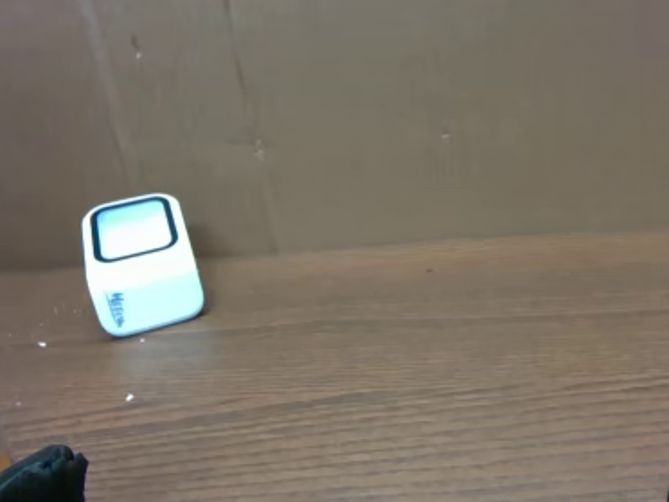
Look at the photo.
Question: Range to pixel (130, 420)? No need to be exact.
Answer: 42 centimeters

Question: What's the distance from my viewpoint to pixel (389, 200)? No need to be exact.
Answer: 61 centimeters

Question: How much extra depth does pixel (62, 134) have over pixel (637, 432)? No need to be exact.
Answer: 32 centimeters

